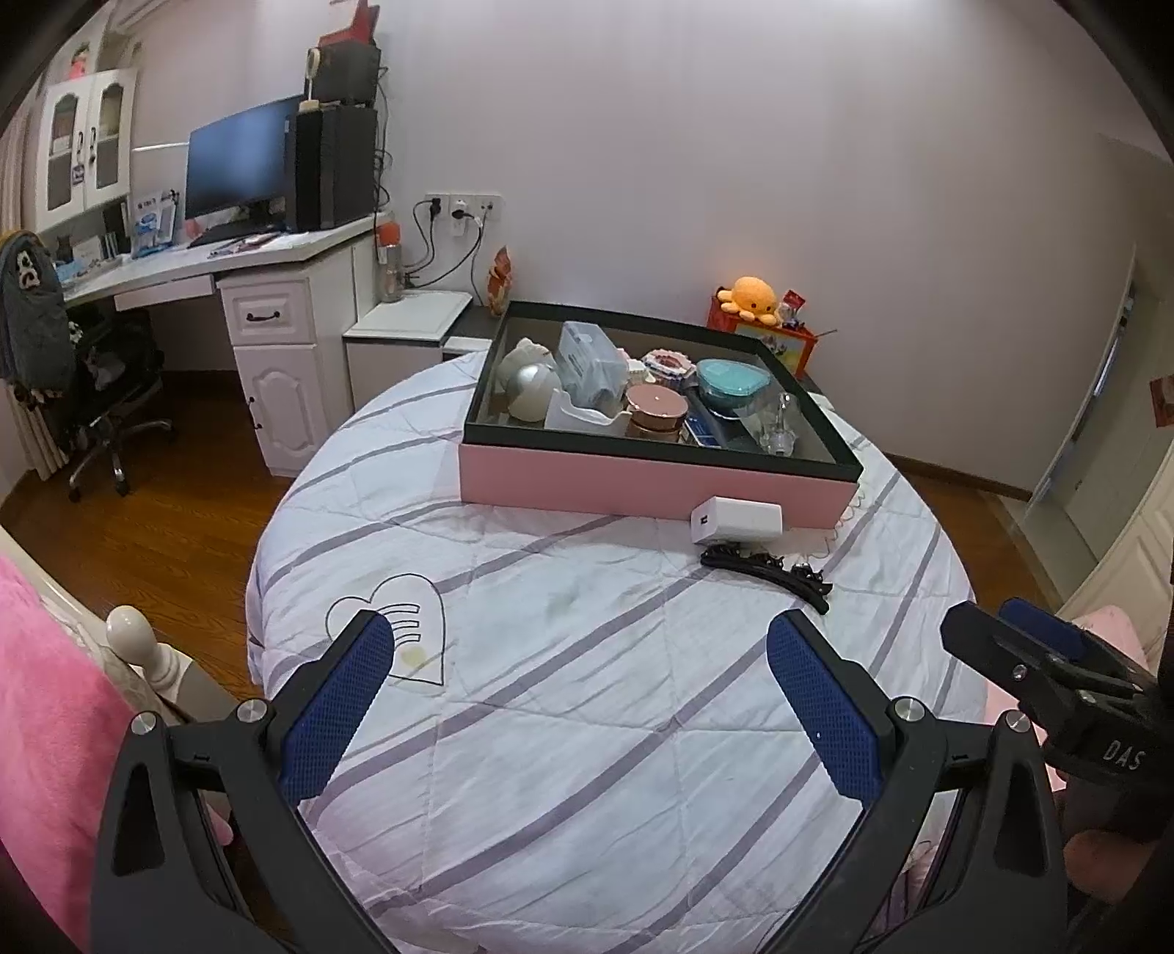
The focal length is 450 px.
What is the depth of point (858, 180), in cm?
106.0
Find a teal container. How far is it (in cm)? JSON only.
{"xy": [731, 382], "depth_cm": 37.1}
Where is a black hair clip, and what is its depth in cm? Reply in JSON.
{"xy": [767, 573], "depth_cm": 26.8}
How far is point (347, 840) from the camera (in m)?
0.127
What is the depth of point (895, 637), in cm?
23.7
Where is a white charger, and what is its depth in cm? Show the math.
Pixel: (736, 519)
Edge pixels: (735, 499), (737, 543)
Span in pixels = sqrt((737 - 735)^2 + (543 - 499)^2) = 44 px
Real span: about 2.7 cm
Depth = focal length * real span / span in pixels = 450 * 2.7 / 44 = 27.6 cm
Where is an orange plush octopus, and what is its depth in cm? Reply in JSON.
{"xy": [756, 298], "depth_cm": 120.3}
